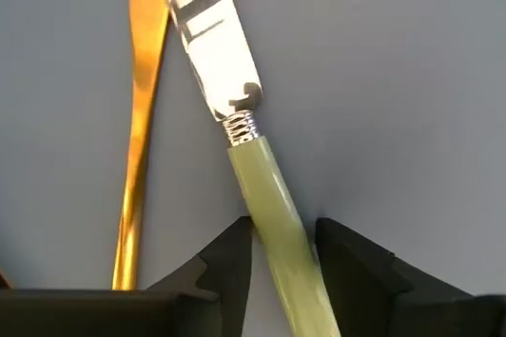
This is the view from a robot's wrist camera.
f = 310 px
Seen from the hand camera, aiming at the green-handled knife calls for a shift up.
To center on the green-handled knife, the arm must translate left.
The fingertips would draw even with the green-handled knife after a forward move of seven millimetres.
